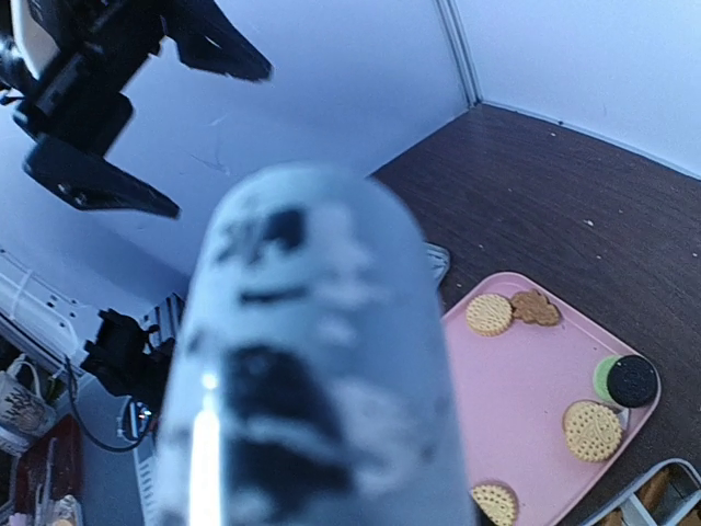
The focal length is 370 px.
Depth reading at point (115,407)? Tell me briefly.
Somewhere near 0.481 meters.
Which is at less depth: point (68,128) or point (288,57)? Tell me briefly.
Looks like point (68,128).
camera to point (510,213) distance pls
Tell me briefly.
About 0.451 meters.
